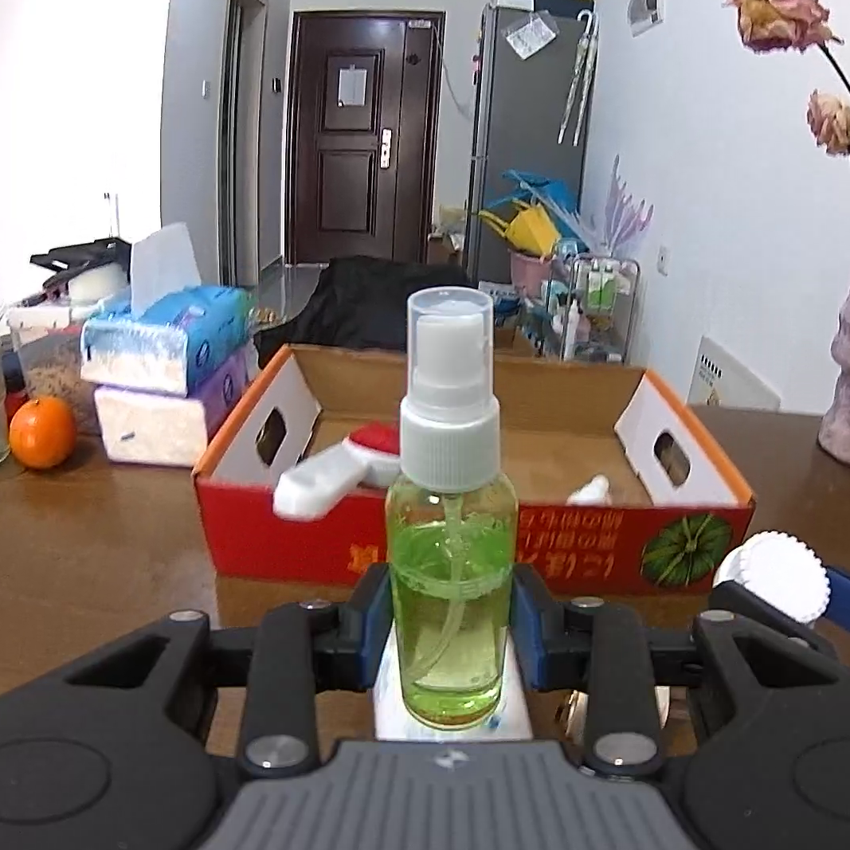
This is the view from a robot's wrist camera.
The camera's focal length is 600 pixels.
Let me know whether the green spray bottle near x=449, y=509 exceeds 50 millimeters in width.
No.

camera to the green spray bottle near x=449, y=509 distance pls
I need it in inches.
About 4.8 inches from the camera.

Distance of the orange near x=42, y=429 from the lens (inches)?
Estimated at 15.7 inches.

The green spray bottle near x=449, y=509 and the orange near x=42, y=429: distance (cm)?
Roughly 43.1 centimeters in a straight line.

